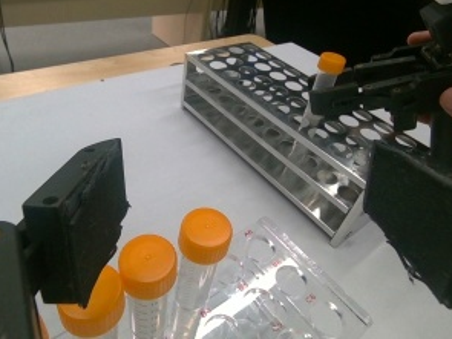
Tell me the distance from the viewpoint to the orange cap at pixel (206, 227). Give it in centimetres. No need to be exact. 13 centimetres
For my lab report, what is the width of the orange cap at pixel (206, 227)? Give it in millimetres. 19 millimetres
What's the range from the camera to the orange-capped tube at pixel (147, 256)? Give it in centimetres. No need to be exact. 12 centimetres
